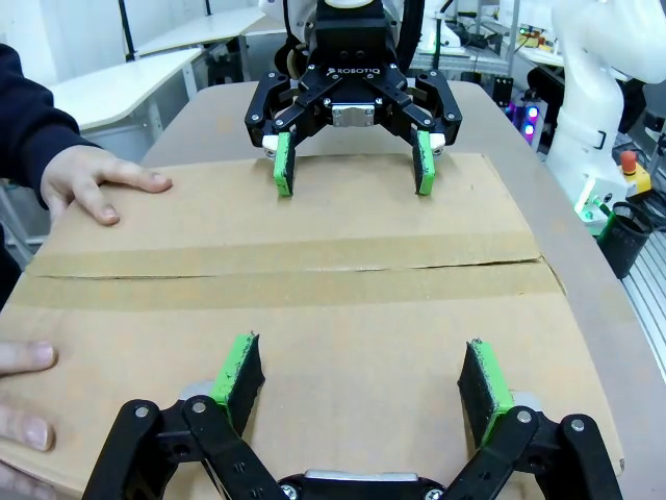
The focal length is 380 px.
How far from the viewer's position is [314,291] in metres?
0.180

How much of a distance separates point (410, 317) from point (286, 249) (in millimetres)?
77

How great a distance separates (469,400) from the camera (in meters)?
0.122

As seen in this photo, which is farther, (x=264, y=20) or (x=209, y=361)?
(x=264, y=20)

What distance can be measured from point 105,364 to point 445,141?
0.248 meters

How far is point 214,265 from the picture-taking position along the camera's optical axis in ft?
0.648

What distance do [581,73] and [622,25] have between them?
116mm

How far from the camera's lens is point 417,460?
11.8cm

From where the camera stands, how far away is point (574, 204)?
1.819ft

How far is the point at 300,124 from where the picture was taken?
25.6cm

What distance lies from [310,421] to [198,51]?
4.165ft

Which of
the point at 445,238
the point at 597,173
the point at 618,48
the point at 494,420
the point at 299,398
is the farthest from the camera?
the point at 597,173

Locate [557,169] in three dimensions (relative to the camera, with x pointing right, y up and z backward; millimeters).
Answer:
(383, 147, -558)

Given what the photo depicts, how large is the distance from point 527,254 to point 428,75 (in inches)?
6.40

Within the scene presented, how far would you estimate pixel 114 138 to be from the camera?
1048 millimetres

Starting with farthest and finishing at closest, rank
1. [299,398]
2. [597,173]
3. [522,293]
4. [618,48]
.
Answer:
[597,173] → [618,48] → [522,293] → [299,398]

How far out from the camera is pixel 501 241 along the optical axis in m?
0.198

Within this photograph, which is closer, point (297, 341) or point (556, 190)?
point (297, 341)

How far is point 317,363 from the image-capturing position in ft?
0.498

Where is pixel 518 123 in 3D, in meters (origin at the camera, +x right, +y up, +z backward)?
(0.990, 0.704, -1.769)

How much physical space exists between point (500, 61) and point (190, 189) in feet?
4.953

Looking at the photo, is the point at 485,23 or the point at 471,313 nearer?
the point at 471,313

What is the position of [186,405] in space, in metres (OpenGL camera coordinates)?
(-0.043, -0.044, -0.098)
